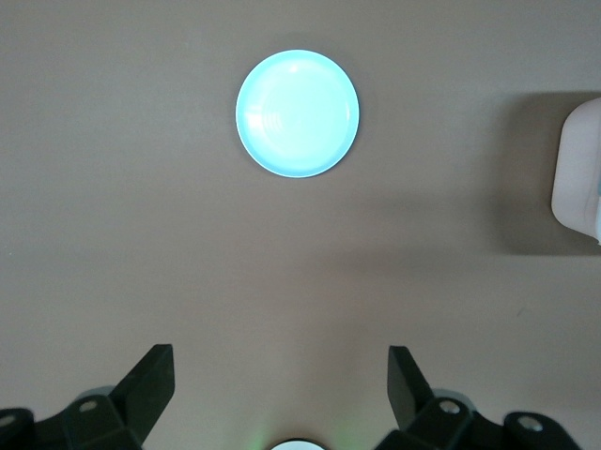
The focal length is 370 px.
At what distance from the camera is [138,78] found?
559 mm

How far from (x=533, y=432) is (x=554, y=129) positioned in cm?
60.9

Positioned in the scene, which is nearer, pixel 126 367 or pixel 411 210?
pixel 411 210

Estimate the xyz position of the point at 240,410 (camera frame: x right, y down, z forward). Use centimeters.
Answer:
(-11.6, 33.7, 67.3)

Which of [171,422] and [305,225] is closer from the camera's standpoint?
[305,225]

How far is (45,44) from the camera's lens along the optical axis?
553 mm

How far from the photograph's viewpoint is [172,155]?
582 millimetres

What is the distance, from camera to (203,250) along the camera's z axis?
0.613 meters

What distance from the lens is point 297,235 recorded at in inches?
23.78

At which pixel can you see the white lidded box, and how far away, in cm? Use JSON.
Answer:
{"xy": [577, 169], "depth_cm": 50.4}

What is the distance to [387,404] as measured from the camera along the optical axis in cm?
66.3

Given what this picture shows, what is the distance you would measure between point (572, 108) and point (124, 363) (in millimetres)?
862

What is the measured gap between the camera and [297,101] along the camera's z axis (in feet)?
1.822

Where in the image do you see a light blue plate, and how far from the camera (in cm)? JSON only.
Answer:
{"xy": [297, 112], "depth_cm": 55.9}

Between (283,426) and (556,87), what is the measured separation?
733 mm

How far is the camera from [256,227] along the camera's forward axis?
0.603 meters

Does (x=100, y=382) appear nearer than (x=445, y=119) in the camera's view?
No

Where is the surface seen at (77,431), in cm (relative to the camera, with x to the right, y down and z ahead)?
(-5.8, 5.3, 9.3)

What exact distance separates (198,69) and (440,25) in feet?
1.212
